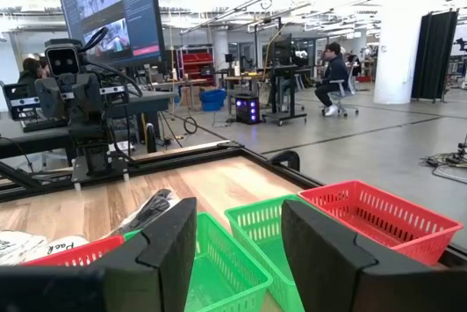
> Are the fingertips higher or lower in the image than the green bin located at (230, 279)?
higher
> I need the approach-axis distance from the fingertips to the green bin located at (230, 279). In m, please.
0.156m
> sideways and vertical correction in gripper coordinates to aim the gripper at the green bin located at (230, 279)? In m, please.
0.009m right / 0.184m down
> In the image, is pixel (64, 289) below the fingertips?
yes
